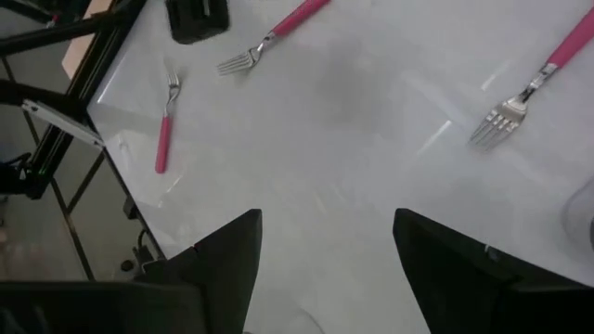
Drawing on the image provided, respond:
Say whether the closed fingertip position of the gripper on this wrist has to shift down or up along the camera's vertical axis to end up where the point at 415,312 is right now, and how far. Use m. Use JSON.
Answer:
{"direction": "down", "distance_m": 0.133}

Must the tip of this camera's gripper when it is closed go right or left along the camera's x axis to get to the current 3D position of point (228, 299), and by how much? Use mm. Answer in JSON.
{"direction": "left", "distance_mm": 27}

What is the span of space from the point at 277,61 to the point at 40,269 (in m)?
3.17

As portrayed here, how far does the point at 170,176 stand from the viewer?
50.6 cm

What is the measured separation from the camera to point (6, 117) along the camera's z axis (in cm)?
296.4

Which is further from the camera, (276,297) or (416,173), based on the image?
(276,297)

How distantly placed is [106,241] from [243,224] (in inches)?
96.05

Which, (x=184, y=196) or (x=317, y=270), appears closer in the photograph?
(x=317, y=270)

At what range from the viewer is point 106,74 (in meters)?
0.62

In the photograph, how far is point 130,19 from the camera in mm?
578

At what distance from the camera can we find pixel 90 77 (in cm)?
62.5

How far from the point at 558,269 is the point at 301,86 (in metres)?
0.33

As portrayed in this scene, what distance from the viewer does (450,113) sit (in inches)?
12.16

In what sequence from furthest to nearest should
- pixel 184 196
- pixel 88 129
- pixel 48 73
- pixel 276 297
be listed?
pixel 48 73 → pixel 88 129 → pixel 184 196 → pixel 276 297

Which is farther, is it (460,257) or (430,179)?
(430,179)

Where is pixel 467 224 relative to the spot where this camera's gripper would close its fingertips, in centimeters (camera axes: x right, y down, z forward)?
(15.8, 3.6, 18.7)

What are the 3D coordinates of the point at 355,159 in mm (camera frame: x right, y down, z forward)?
(67, -12, 354)

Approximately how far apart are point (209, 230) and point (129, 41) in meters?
0.42

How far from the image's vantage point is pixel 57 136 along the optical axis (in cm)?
67.9

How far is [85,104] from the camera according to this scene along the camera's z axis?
644mm

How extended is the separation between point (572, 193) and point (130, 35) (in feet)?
2.37

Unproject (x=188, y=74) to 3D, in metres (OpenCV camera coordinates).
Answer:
(-0.183, -0.158, 0.500)

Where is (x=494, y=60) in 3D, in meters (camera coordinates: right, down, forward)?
(0.194, -0.107, 0.292)

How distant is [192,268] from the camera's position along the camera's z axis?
6.2 cm

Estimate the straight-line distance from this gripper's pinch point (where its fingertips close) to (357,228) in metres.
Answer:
0.25

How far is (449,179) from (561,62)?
137 millimetres

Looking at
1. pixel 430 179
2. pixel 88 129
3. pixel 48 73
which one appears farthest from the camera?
pixel 48 73
